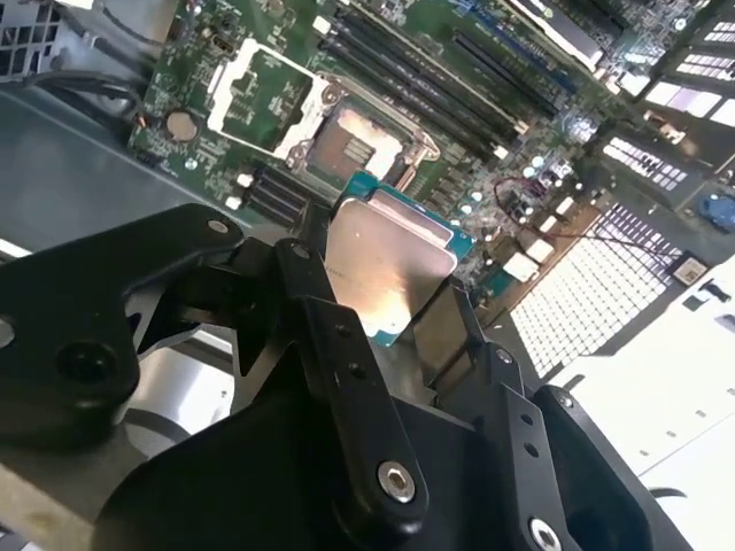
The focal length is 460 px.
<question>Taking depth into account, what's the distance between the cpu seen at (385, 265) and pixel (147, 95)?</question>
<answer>It comes to 0.263 m.</answer>
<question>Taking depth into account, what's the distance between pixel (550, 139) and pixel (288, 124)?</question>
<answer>It comes to 0.187 m.</answer>
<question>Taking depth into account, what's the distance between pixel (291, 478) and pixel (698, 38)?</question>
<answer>It comes to 0.360 m.</answer>
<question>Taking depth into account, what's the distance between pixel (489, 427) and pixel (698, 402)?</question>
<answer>It comes to 0.547 m.</answer>
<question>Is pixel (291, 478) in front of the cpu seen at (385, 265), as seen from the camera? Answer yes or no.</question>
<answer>yes</answer>
